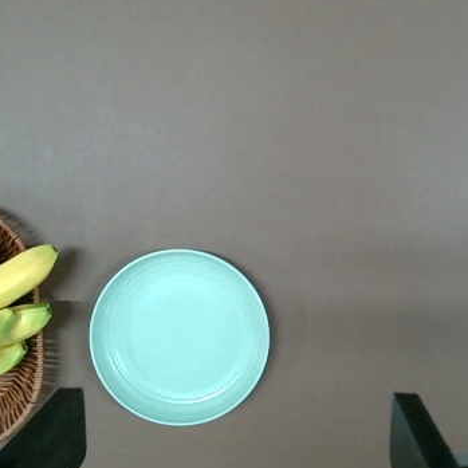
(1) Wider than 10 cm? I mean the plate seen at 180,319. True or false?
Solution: True
